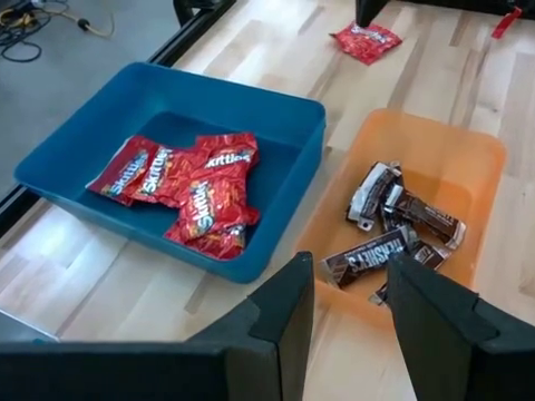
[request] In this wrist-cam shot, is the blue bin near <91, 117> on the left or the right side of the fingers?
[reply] left
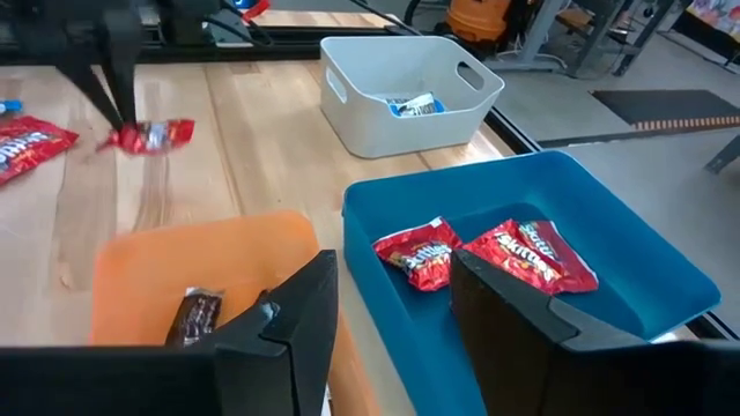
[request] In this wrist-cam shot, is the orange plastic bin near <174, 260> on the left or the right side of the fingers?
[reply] left
